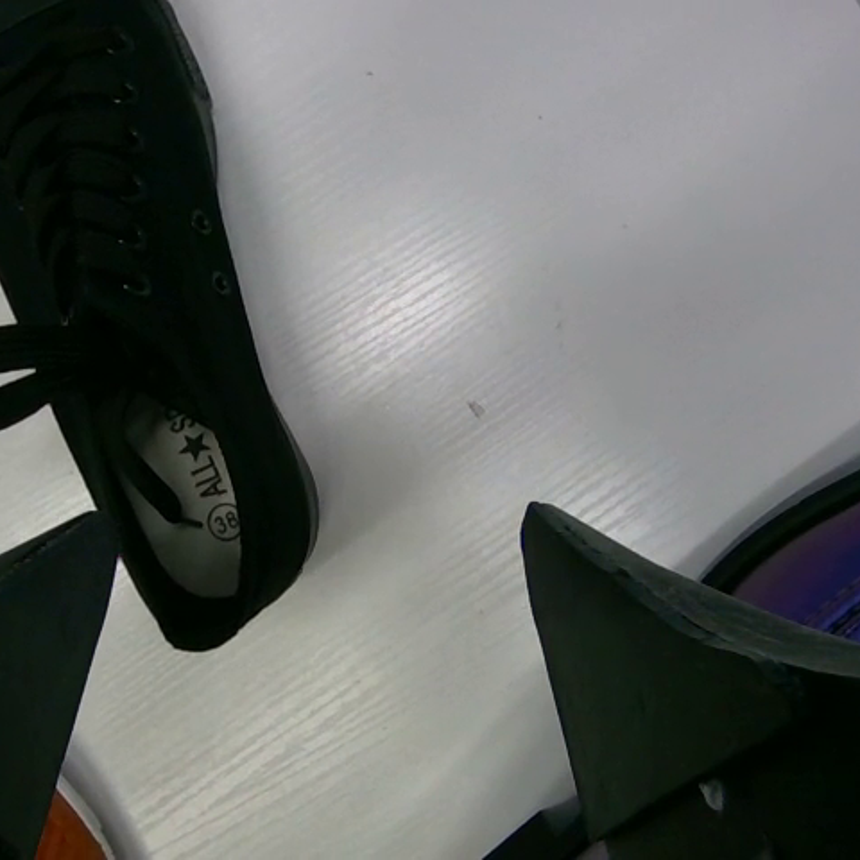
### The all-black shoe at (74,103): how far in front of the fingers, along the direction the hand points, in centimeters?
13.3

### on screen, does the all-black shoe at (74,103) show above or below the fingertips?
above

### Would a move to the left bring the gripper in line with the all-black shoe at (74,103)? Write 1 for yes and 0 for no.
1

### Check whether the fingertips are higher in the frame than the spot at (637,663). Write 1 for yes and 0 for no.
1

